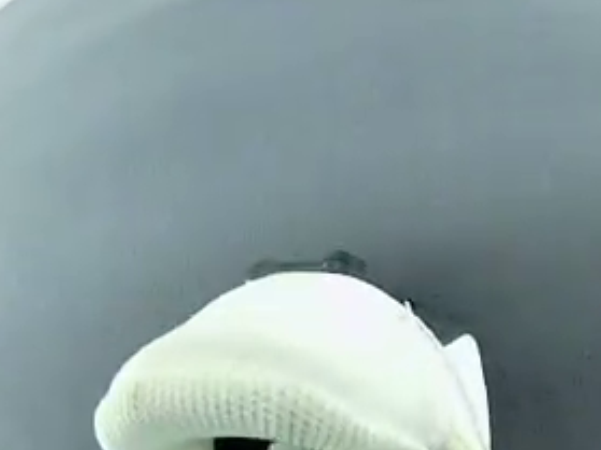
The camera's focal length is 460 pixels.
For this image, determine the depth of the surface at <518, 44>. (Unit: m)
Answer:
Approximately 0.190 m.
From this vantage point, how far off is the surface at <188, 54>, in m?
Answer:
About 0.229 m from the camera.
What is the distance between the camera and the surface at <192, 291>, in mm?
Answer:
The depth is 183 mm.
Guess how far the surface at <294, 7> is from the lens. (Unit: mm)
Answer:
Roughly 224 mm.
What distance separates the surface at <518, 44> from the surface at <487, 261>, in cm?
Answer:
Looks like 11.3 cm.
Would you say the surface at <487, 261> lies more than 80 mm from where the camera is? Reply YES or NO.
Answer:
YES
